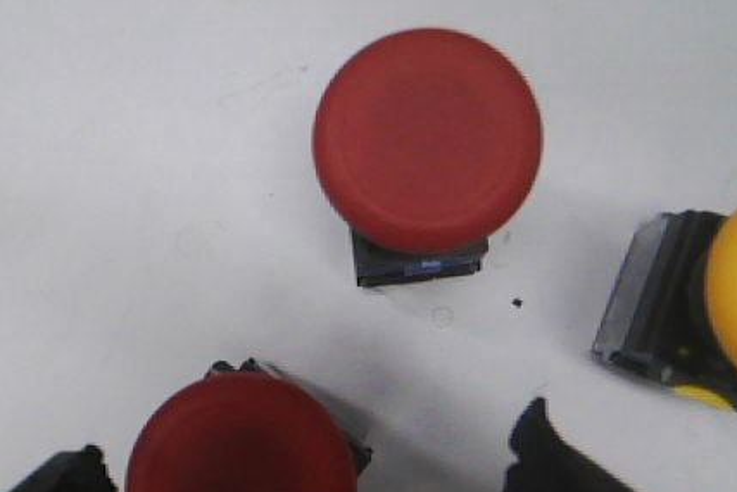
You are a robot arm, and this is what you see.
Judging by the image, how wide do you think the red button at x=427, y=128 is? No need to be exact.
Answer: I'd put it at 4 centimeters.
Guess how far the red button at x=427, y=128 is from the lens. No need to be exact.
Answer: About 14 centimeters.
